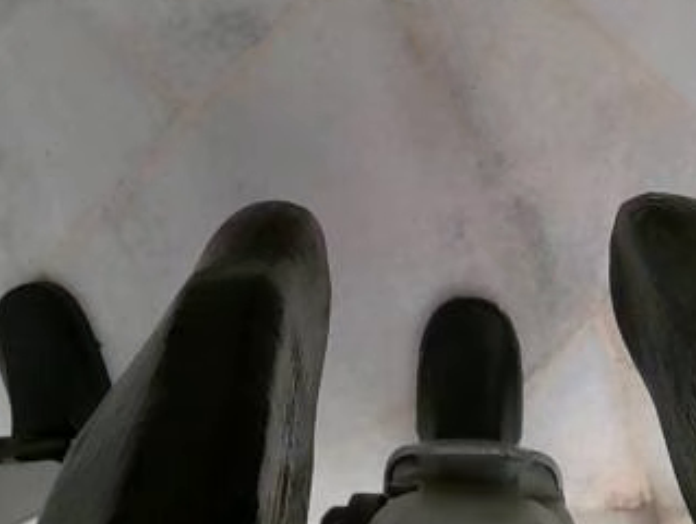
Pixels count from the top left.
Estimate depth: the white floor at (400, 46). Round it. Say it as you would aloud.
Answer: sixty-four centimetres
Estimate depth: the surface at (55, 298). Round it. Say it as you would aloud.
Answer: sixty-six centimetres
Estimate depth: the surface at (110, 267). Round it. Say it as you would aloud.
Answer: sixty-seven centimetres
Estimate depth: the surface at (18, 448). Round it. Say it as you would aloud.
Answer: sixty-one centimetres
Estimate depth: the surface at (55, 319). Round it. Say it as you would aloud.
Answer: sixty-five centimetres
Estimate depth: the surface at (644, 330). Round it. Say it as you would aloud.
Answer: nine centimetres
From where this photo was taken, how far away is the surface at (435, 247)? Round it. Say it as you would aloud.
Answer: sixty-four centimetres
